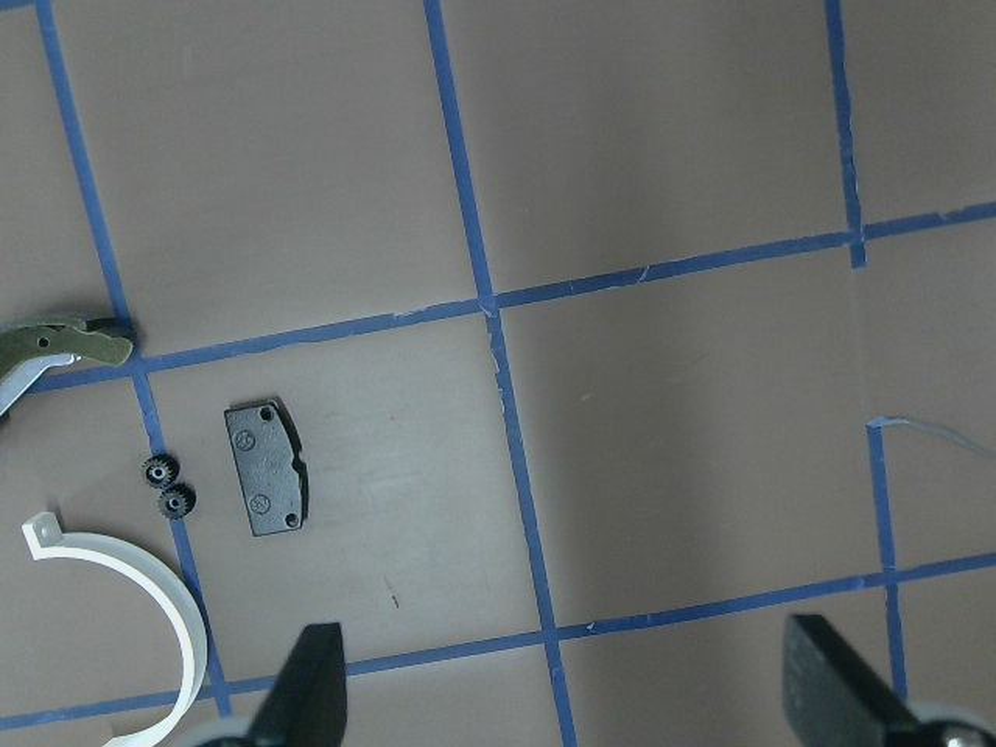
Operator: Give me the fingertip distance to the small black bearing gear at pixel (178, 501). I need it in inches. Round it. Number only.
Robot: 16
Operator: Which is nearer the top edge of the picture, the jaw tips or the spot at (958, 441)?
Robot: the spot at (958, 441)
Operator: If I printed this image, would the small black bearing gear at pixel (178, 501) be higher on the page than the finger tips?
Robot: yes
